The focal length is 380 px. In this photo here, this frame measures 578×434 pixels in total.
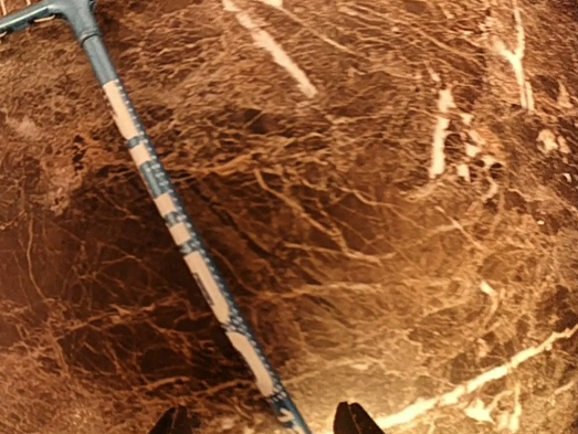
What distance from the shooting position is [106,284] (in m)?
0.107

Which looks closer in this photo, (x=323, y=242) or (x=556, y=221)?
(x=323, y=242)

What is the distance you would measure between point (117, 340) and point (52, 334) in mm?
23

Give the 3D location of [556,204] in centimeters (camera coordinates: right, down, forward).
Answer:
(13.2, -0.6, 15.5)

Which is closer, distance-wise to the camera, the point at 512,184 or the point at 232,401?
the point at 232,401

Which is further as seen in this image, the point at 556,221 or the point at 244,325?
the point at 556,221

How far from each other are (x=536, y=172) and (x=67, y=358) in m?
0.206

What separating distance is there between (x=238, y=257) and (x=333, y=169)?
1.70 inches

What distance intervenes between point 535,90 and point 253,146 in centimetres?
14.7

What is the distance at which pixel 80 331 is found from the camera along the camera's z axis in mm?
104

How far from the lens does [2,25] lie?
0.316ft

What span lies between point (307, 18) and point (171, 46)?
0.051 metres

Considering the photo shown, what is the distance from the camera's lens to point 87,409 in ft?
0.336

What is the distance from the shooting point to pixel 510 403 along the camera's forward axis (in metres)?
0.143

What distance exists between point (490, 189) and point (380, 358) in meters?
0.082

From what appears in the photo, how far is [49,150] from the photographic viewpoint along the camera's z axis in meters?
0.105

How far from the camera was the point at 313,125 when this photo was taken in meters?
0.127

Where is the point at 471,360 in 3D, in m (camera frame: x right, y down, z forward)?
(0.077, 0.059, 0.138)

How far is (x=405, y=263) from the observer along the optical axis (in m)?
0.132

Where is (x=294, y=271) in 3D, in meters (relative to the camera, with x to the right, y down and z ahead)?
(0.002, 0.017, 0.122)

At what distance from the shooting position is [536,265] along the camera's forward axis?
0.149m
